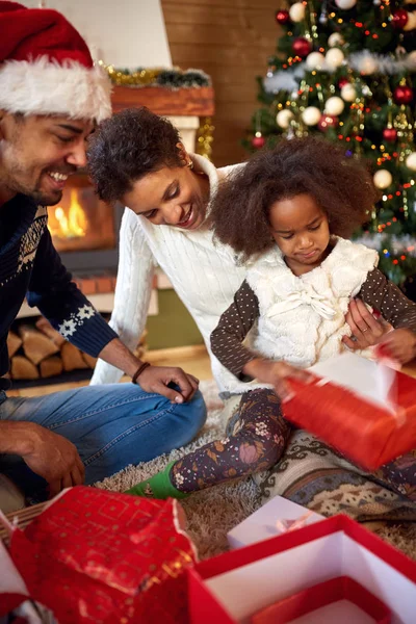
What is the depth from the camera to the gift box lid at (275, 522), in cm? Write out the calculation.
Edges: (230, 547), (322, 516)
Actual span parallel to the image plane ≈ 18.9 cm
Span in the image = √((322 − 230)² + (547 − 516)²) = 97 px
Focal length ≈ 590 px
Depth = focal length × actual span / span in the image = 590 × 18.9 / 97 = 115.0 cm
